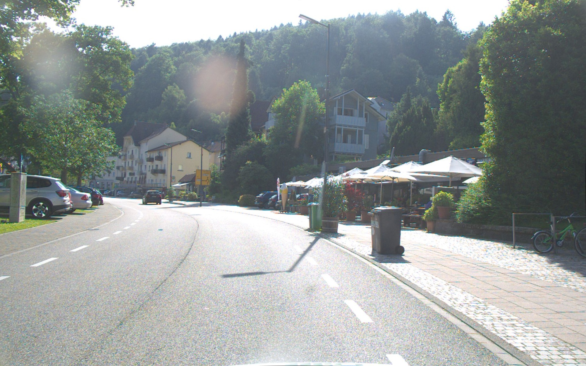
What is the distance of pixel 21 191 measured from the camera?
55.2 feet

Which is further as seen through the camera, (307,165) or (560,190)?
(307,165)

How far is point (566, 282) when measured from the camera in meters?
8.03

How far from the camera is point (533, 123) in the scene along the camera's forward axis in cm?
1443

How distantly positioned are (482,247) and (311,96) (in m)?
46.6

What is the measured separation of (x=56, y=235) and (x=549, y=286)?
1281 centimetres

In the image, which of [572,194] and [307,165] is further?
[307,165]

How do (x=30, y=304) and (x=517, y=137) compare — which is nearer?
(x=30, y=304)

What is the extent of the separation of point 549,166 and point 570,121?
1.31m

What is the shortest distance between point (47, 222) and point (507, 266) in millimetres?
15778

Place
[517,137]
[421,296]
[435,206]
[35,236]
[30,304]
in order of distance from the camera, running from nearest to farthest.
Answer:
[30,304] → [421,296] → [35,236] → [517,137] → [435,206]

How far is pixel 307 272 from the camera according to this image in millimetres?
8816

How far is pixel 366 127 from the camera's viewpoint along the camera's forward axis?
63363 mm

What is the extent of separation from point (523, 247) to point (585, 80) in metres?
4.63

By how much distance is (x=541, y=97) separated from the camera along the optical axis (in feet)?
47.9

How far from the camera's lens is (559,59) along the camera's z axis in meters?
13.8

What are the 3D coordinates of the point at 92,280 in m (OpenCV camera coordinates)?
(-3.26, 1.52, 7.80)

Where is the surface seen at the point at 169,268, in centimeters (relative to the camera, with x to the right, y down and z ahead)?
(-237, 155, 909)

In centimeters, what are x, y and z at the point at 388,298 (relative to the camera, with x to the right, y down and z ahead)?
(126, 157, 683)

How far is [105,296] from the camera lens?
264 inches

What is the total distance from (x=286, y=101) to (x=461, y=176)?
3586 centimetres

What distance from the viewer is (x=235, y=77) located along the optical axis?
2732 inches

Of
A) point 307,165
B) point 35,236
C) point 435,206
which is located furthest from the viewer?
point 307,165
